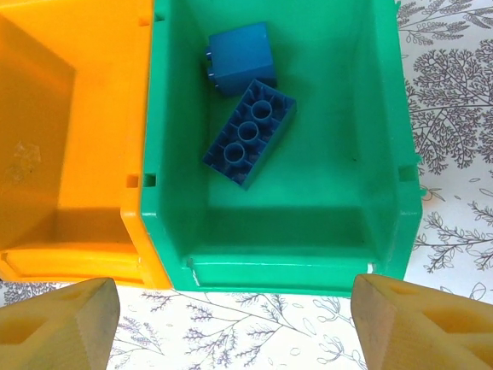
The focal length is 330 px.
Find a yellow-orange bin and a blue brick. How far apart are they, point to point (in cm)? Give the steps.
Yellow-orange bin: at (51, 137), depth ≈ 25.0 cm
Blue brick: at (258, 122), depth ≈ 20.6 cm
Difference in the image plane ≈ 15.3 cm
Depth difference = 25.0 - 20.6 = 4.4 cm
Straight-line distance = √(difference in the image plane² + depth difference²) = √(15.3² + 4.4²) = 15.9 cm
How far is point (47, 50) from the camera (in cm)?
24.6
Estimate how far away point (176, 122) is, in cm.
17.6
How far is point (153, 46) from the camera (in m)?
0.174
